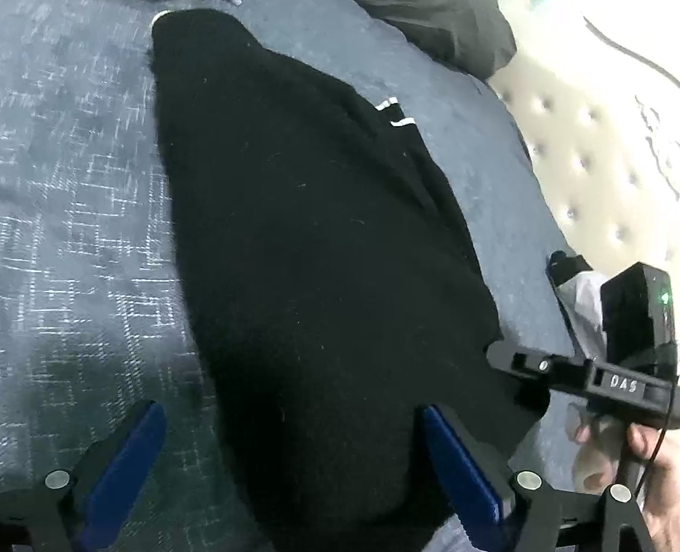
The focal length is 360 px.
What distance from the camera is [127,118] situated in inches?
6.06

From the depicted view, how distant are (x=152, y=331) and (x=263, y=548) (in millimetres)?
102

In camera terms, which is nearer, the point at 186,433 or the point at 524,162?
the point at 186,433

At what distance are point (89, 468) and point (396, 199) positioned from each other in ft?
0.64

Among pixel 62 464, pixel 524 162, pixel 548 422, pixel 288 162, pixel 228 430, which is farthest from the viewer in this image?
pixel 524 162

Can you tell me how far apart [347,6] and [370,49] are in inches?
6.55

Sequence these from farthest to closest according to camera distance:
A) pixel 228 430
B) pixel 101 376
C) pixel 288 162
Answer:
1. pixel 288 162
2. pixel 228 430
3. pixel 101 376

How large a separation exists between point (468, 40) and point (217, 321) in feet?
2.83

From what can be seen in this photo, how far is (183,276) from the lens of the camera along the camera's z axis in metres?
0.14

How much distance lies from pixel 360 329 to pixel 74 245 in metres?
0.12

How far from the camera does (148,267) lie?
0.13 metres

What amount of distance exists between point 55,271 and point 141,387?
56 millimetres

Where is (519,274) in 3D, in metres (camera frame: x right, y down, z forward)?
(0.245, -0.005, 0.451)

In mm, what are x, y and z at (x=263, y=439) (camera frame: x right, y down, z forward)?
(-26, 57, 116)

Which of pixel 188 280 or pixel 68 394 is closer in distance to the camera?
pixel 68 394

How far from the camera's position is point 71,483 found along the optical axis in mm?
54

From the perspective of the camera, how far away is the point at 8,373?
0.08 meters

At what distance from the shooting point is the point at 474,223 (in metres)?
0.41

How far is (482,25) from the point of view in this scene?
653 mm

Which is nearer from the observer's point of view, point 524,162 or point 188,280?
point 188,280

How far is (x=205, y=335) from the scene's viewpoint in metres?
0.13

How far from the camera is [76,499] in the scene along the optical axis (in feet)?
0.17

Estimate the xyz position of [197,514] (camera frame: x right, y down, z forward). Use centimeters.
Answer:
(-5.1, 8.9, 10.5)
